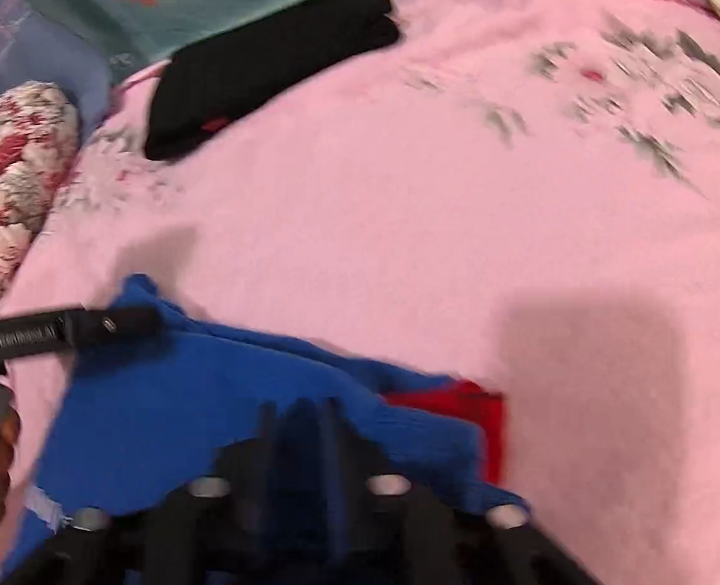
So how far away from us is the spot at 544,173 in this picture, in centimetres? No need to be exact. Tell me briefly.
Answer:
The camera is separated from the spot at 544,173 by 20 cm.
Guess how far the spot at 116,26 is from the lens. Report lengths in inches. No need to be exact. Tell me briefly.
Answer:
The spot at 116,26 sits 17 in from the camera.
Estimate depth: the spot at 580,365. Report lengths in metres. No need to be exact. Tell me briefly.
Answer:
Measured from the camera, the spot at 580,365 is 0.14 m away.
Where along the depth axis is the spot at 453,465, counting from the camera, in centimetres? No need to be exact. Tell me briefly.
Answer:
The spot at 453,465 lies at roughly 11 cm from the camera.
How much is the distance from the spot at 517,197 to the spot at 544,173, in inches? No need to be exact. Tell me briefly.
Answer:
The real-world distance between the spot at 517,197 and the spot at 544,173 is approximately 1 in.
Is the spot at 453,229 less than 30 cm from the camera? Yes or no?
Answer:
Yes.
